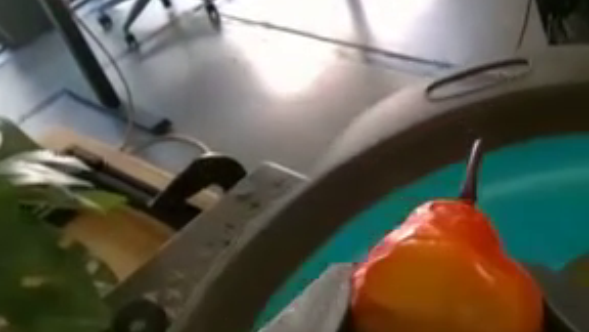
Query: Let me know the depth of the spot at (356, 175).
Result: 19.5 cm
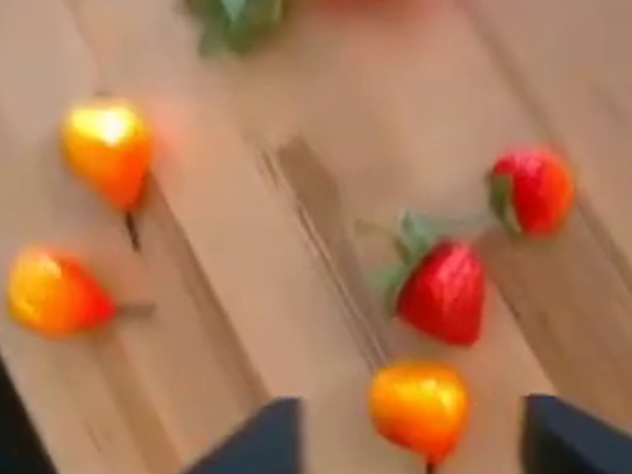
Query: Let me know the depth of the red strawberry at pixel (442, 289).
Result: 23.6 cm
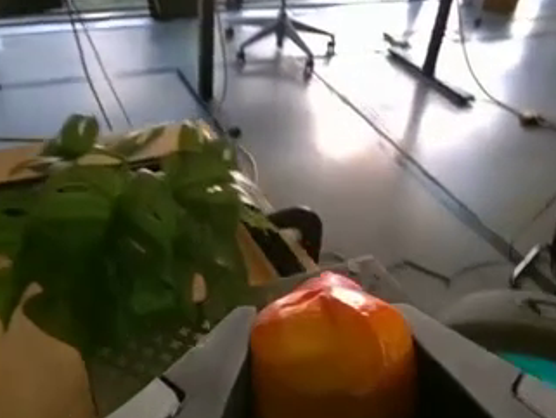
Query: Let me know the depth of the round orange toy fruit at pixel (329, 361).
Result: 8.2 cm
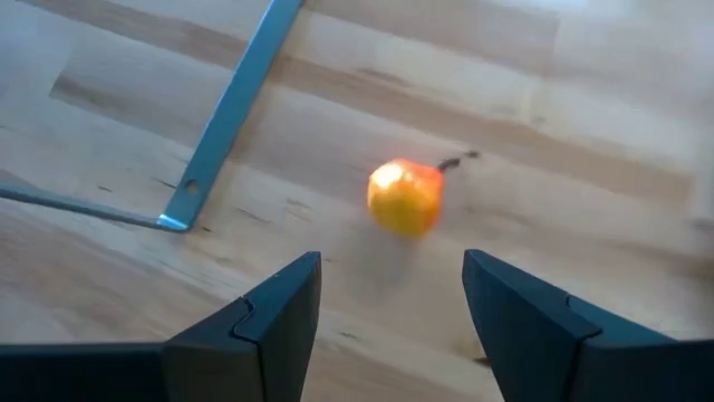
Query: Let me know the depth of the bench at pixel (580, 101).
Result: 16.4 cm
